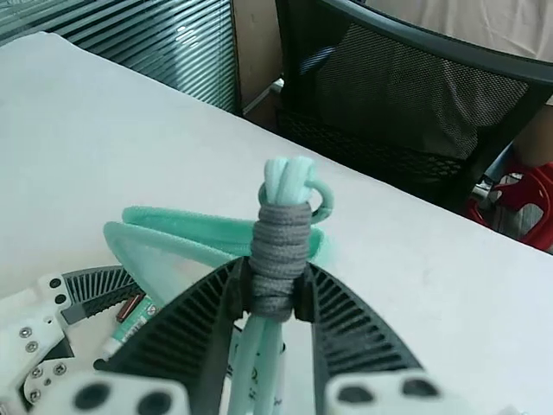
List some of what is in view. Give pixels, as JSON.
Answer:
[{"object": "black mesh chair", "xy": [406, 96]}]

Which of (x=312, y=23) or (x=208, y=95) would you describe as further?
(x=208, y=95)

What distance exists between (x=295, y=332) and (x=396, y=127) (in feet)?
1.554

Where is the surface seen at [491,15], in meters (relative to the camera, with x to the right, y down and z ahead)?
(0.258, -0.240, 0.488)

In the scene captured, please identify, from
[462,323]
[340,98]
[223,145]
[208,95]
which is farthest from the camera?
[208,95]

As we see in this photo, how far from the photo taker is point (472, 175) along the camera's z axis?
72.3 centimetres

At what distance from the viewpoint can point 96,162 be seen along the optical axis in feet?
1.735

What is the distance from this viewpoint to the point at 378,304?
0.446m

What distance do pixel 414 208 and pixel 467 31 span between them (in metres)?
0.240

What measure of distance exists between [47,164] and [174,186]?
0.167 meters

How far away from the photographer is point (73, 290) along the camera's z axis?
226 millimetres

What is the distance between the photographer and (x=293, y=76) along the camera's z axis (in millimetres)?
823

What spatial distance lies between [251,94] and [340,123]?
63.5cm

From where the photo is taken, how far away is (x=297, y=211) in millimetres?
133

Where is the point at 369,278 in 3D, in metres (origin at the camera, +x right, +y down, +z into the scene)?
(0.101, 0.085, 0.468)

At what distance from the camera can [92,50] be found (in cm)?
88.6

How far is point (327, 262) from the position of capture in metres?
0.474

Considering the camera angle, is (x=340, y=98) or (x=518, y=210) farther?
(x=518, y=210)
